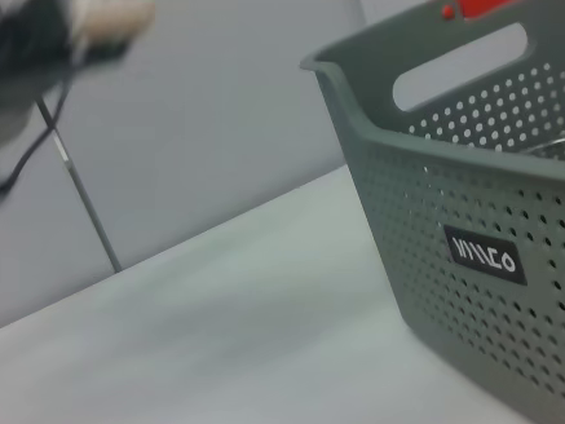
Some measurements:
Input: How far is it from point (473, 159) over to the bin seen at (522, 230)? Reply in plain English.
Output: Just about 1.4 in.
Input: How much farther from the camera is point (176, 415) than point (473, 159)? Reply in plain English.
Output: Approximately 8.4 in.
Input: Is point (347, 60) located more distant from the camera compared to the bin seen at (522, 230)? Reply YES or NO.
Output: YES
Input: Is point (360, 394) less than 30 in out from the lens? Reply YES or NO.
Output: YES
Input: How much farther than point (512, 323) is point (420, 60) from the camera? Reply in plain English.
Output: About 6.1 in further away.
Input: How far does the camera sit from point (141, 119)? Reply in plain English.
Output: Approximately 34.1 in.
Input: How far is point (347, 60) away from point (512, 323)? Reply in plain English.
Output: About 8.2 in, straight-line.
